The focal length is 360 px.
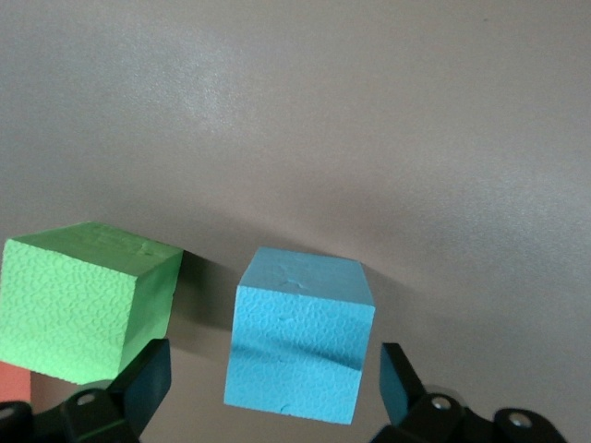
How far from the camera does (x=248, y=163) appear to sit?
20.0 cm

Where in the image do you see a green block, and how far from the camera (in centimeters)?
[89,300], 15.9 centimeters

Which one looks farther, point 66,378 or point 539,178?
point 539,178

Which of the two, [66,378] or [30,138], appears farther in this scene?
[30,138]

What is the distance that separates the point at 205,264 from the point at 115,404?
0.355 feet

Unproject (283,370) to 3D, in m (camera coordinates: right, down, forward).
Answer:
(-0.006, 0.064, 0.157)

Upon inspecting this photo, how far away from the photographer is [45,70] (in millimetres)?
196

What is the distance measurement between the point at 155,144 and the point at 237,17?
0.081m

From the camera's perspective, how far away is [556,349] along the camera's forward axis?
211 millimetres

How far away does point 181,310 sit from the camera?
0.221 metres

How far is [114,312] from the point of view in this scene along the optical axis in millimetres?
159

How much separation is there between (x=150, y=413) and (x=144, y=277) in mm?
59

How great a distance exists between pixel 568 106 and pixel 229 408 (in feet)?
0.867

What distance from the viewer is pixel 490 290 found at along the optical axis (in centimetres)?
20.6

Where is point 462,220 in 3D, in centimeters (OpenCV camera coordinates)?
(9.1, -0.3, 19.9)

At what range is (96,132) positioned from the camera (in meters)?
0.202

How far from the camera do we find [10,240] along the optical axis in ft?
0.513
